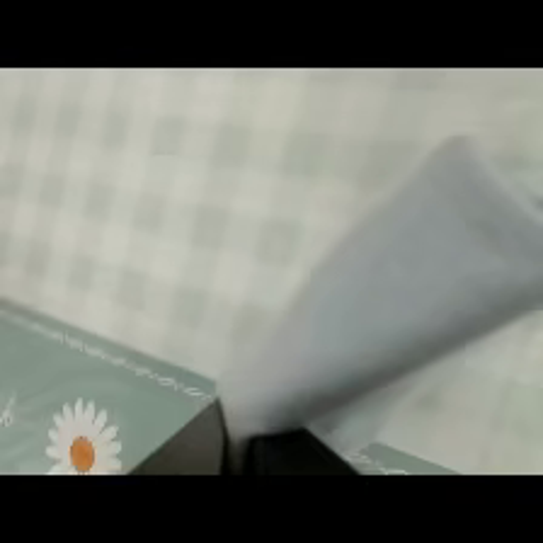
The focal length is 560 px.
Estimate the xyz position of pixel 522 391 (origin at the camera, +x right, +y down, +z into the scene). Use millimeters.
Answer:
(215, 67, 418)

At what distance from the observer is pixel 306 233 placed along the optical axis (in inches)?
20.02

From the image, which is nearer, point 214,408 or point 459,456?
point 214,408

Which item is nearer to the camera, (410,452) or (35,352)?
(410,452)

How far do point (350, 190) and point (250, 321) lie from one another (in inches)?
6.11

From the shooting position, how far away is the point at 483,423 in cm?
43.1

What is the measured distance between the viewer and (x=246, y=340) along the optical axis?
546mm

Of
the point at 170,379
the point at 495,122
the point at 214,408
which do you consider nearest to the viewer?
the point at 214,408

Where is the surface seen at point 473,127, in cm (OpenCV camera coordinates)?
(18.6, -13.6, 43.5)

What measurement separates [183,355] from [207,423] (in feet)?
1.401

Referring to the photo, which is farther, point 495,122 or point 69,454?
point 69,454

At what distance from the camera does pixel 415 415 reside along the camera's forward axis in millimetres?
455

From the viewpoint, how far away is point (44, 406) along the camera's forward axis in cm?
69.9

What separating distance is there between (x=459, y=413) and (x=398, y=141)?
229 millimetres

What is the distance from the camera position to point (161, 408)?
23.72 inches

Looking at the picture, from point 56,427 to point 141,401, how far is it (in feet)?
0.466

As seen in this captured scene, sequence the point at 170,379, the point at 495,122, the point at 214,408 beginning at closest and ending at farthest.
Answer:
the point at 214,408, the point at 495,122, the point at 170,379

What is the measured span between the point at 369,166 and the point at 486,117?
3.75 inches

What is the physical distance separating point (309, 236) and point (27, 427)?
450mm

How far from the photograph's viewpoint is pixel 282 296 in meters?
0.523

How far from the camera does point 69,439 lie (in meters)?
0.674

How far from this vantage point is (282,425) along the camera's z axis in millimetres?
159

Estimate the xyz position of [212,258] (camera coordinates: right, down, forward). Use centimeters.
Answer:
(-2.4, -4.4, 56.6)
